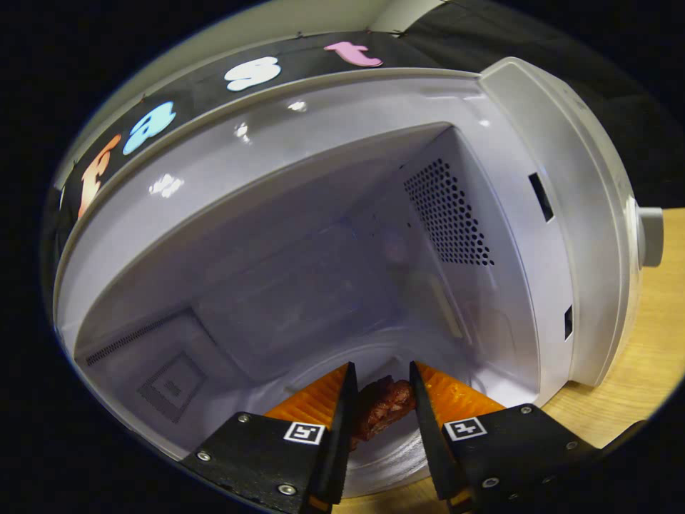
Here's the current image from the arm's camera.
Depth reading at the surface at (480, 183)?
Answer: about 65 millimeters
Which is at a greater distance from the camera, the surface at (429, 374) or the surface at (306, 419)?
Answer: the surface at (429, 374)
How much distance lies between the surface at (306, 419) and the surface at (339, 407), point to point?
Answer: about 18 millimeters
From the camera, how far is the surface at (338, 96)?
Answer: about 54 millimeters
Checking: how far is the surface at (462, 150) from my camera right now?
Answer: about 63 millimeters
